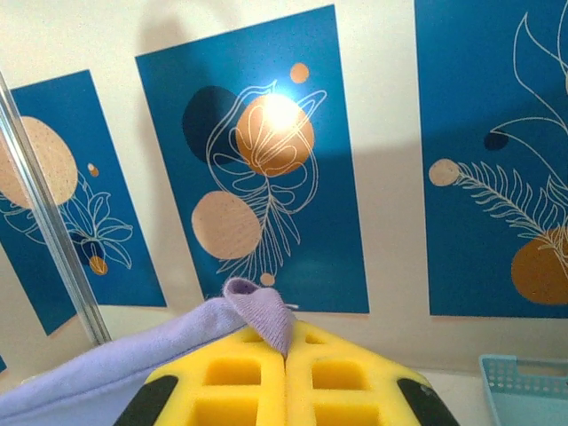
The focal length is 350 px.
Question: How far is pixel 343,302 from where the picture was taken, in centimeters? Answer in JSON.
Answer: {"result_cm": 78.0}

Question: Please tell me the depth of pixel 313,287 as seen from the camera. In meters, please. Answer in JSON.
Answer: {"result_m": 0.790}

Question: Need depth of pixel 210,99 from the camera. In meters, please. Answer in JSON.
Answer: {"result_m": 0.698}

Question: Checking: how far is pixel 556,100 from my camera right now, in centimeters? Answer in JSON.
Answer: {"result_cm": 53.7}

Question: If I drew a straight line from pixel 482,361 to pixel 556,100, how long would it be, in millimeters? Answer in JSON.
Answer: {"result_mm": 473}

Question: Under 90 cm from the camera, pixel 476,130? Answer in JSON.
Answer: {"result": true}

